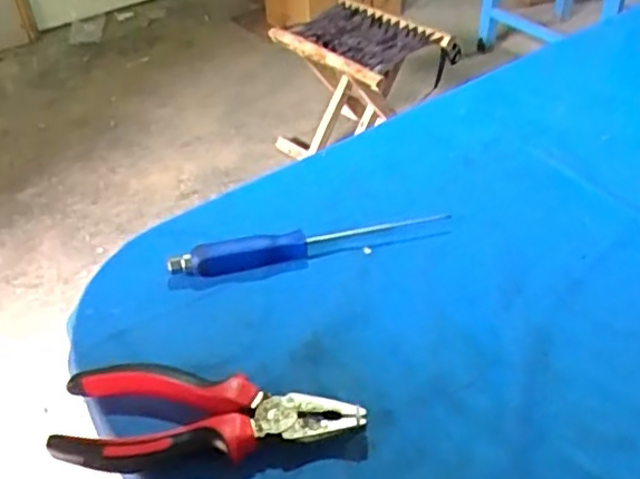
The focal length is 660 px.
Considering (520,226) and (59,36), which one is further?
(59,36)

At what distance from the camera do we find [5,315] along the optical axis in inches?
51.75

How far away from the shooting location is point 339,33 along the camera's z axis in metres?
1.469

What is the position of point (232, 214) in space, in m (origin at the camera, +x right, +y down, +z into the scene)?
(-0.061, -0.018, 0.464)

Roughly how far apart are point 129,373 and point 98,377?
0.66 inches

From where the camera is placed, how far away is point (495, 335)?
1.284ft

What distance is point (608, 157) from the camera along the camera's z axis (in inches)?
20.32

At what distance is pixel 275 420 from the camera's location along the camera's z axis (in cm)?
33.8

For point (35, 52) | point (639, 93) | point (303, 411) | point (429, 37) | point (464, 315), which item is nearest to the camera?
point (303, 411)

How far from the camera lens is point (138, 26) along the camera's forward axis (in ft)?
7.917

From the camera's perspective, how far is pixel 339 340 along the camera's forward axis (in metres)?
0.394

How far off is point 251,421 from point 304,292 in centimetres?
10.4

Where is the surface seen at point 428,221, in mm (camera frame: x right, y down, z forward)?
(75, -13, 461)

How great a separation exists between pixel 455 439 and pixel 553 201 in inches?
8.30

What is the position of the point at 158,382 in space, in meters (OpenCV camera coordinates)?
(-0.088, 0.078, 0.362)

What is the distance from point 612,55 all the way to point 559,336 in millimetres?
356

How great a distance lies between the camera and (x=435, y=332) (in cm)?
39.8

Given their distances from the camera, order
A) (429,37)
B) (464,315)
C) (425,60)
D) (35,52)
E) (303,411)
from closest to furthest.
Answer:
(303,411)
(464,315)
(429,37)
(425,60)
(35,52)

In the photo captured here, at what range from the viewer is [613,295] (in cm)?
41.3

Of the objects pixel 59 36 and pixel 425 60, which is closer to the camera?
pixel 425 60

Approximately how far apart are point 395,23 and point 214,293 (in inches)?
46.14

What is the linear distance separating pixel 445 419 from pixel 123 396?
176mm

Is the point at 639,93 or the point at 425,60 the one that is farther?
the point at 425,60
